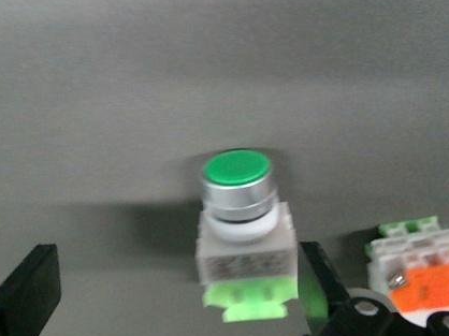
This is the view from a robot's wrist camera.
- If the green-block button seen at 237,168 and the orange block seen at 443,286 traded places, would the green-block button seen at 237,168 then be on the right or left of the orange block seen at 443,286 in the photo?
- right
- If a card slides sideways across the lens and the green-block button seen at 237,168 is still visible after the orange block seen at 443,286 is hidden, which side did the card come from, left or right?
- right
